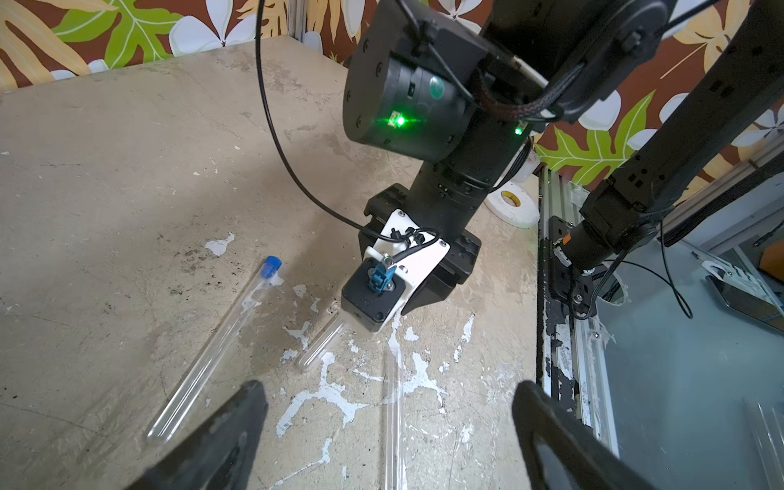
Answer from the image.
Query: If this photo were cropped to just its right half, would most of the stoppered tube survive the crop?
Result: No
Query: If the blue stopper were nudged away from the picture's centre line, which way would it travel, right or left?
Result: Left
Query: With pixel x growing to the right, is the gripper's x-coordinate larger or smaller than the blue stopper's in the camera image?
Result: Larger
